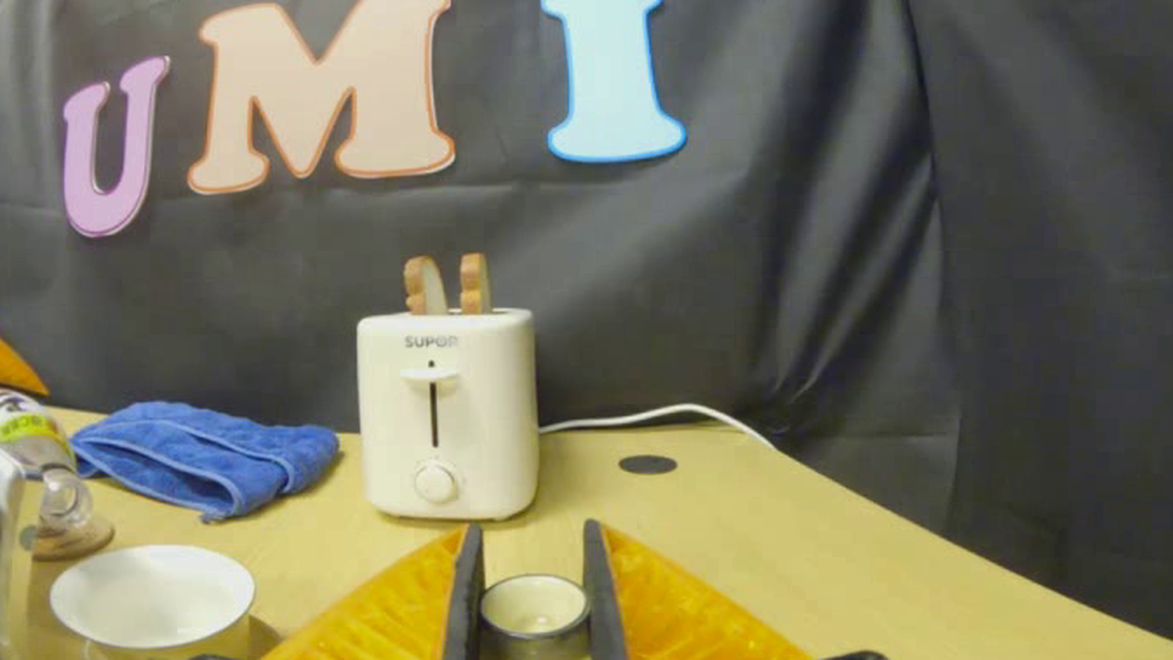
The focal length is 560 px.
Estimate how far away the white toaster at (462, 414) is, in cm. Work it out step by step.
True span ≈ 14.2 cm
Endpoints: (360, 419), (534, 412)
Apparent span = √((534 − 360)² + (419 − 412)²) = 174 px
Depth = focal length × true span ÷ apparent span = 560 × 14.2 ÷ 174 = 45.7 cm
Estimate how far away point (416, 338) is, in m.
0.42
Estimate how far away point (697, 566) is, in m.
0.33
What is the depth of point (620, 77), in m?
0.69
